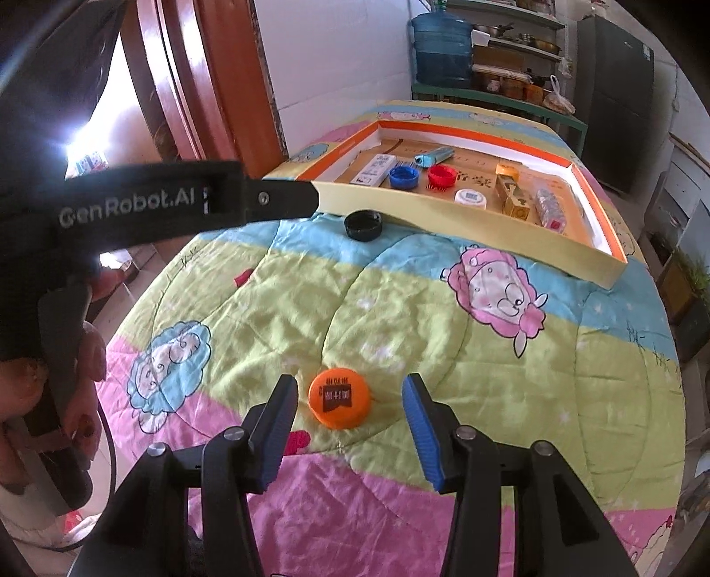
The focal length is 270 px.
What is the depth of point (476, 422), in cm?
11.7
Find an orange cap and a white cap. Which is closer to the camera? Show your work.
Orange cap: pixel (338, 395), depth ≈ 12.3 cm
White cap: pixel (469, 197), depth ≈ 21.0 cm
Comparison: 12.3 < 21.0
Closer to the camera: orange cap
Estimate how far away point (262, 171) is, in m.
0.329
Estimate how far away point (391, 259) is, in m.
0.191
